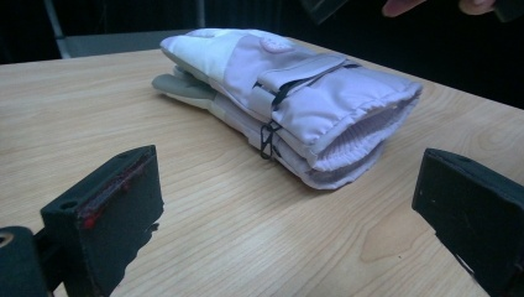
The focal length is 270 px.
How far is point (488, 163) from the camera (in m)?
0.23
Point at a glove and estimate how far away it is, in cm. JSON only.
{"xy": [326, 107], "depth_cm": 16.4}
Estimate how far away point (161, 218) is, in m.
0.16
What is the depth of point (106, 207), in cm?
6.2
